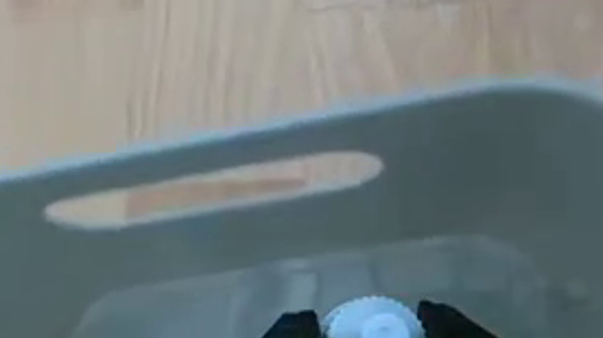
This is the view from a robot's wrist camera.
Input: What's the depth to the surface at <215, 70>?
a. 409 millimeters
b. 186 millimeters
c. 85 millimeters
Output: b.
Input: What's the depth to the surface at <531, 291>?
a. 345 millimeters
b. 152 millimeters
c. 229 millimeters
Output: b.
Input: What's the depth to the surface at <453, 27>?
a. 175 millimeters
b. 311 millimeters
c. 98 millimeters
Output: a.
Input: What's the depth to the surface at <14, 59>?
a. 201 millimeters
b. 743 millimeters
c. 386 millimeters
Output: a.
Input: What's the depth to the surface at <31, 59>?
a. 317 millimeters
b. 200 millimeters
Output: b.
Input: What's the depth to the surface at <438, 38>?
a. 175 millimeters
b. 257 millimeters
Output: a.
